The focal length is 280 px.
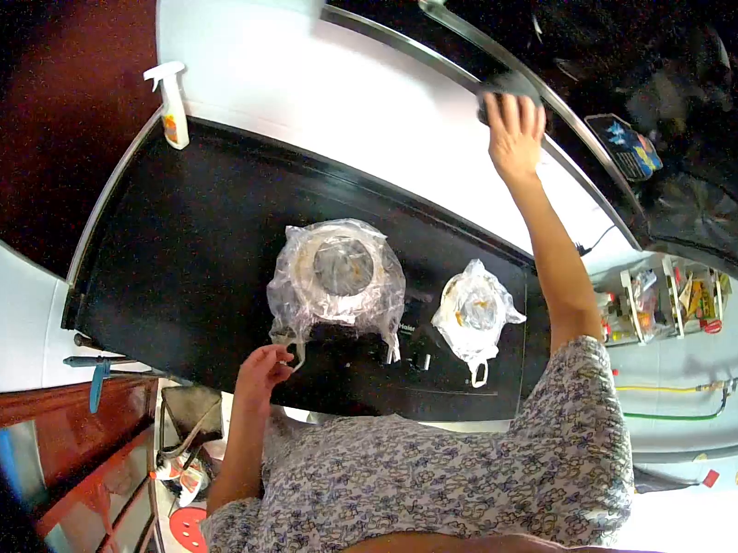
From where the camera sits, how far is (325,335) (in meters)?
0.628

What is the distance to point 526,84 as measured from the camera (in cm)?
24.9

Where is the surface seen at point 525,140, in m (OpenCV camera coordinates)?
(0.216, -0.194, 0.321)

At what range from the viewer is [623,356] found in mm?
787

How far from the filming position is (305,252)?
1.978 feet

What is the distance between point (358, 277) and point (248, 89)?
53.1cm

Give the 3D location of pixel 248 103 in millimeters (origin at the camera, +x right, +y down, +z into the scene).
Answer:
(-299, -414, 543)

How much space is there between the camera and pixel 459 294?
72.4 cm

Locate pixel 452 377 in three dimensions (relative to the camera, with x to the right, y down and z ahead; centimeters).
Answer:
(22.6, 27.8, 72.1)

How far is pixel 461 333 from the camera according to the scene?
713mm

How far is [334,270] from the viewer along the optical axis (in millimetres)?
599

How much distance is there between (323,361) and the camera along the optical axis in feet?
2.188

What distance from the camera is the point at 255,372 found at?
38.3 cm
